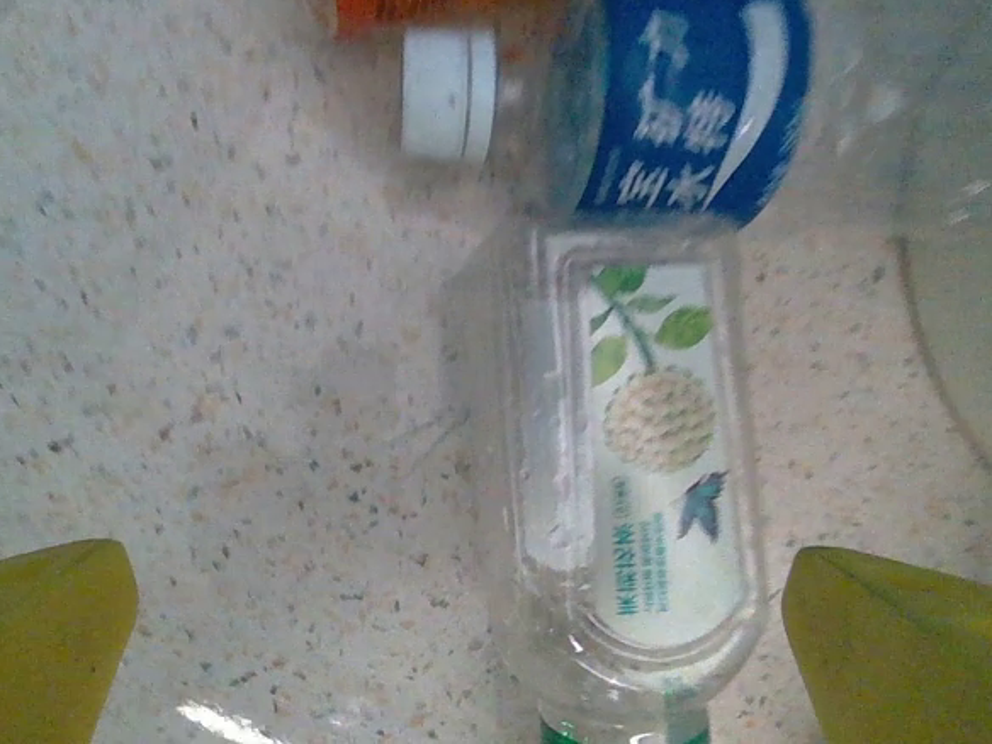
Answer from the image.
Operator: To get my fingers lined up with the bottle near [683, 85], which way and how far do I move sideways? Answer in a sentence.
Robot: The off-center distance of the bottle near [683, 85] from the gripper centerline is 4.7 centimeters right.
Operator: Looking down the gripper's axis, how far ahead of the tips is the bottle near [683, 85]? Answer in a sentence.
Robot: To be level with the bottle near [683, 85], the gripper must still advance 8.2 centimeters.
Operator: In the picture from the camera on the wrist, what's the up/down difference between the bottle near [683, 85] and the gripper's direction line? Answer in a sentence.
Robot: Viewed through the wrist-mounted camera, the bottle near [683, 85] is displaced vertically from the gripper's boresight by 5.7 centimeters up.
